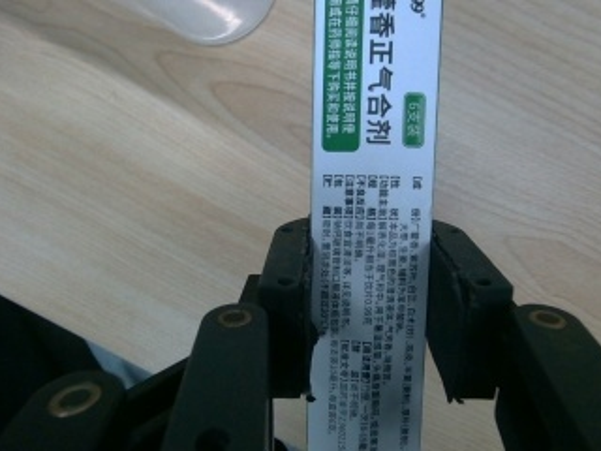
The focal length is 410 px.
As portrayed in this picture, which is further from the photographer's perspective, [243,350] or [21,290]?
[21,290]

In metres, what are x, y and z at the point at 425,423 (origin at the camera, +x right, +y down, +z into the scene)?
(0.059, 0.093, 0.187)

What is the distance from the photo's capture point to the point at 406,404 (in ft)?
0.30

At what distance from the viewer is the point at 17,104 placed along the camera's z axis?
0.20 metres

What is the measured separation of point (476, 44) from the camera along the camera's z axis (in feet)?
0.56

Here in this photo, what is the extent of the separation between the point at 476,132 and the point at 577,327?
0.13 metres

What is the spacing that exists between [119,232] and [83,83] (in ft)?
0.23

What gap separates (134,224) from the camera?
194mm

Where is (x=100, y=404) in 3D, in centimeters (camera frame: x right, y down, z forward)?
(-2.7, 2.4, 5.7)

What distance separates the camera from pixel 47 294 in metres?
0.20

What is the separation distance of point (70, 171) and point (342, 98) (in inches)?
6.24

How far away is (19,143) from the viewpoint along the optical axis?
19.7cm

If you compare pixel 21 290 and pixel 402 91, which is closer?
pixel 402 91

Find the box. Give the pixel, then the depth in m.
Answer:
(374, 188), 0.088 m

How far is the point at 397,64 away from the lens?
0.08 meters

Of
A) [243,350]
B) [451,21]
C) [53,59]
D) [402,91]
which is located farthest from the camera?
[53,59]

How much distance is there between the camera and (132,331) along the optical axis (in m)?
0.20

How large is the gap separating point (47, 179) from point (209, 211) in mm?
77
